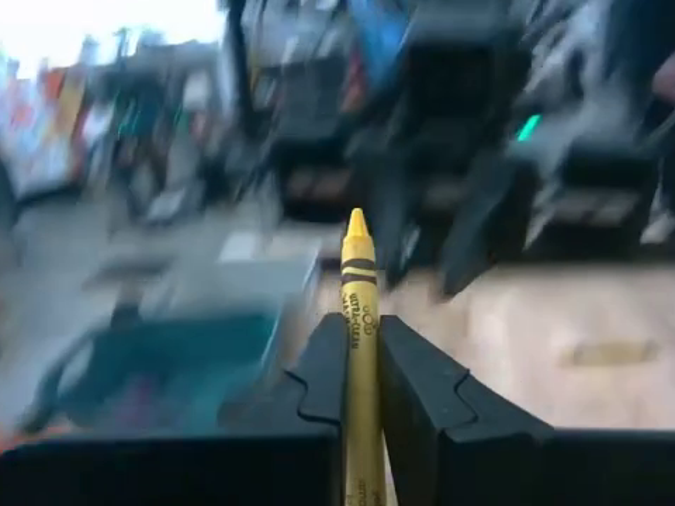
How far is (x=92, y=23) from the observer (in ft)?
12.770

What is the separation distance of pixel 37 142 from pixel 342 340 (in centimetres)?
491.8

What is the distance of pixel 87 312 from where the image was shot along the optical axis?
275.8 cm

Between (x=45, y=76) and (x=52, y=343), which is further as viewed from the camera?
(x=45, y=76)

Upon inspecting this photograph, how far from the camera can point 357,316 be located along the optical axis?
99 millimetres

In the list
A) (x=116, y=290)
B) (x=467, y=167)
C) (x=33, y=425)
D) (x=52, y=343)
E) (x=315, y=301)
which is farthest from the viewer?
(x=116, y=290)

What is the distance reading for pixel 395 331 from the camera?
0.095 meters

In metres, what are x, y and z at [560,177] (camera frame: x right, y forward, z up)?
(0.102, 0.212, 0.035)

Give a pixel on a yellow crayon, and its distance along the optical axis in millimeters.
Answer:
[357, 323], 98 millimeters

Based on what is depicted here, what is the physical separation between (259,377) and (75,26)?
466.0 centimetres

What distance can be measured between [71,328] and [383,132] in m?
2.893

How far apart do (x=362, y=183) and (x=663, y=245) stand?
562mm

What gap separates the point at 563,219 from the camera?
225 millimetres

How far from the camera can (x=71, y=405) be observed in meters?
0.408

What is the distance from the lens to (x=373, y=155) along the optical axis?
228mm

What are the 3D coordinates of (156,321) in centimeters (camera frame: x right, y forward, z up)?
(-19.5, 48.3, -7.3)

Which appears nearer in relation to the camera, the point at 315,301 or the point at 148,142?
the point at 315,301

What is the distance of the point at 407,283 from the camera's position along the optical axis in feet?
2.155
